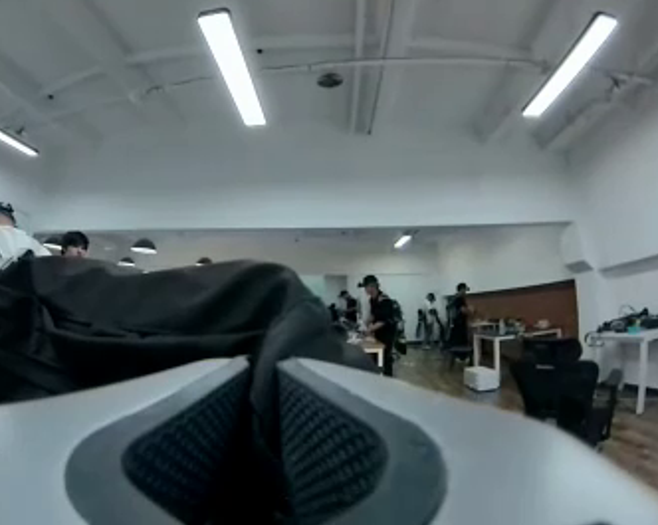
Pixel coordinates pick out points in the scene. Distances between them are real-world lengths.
[INFO] distance from the point at [102, 207] to the point at [383, 56]: 4.13 m
[INFO] deeper object, the point at [258, 197] vs the point at [383, 56]: The point at [258, 197]
[INFO] depth at the point at [322, 10]: 2.04 m
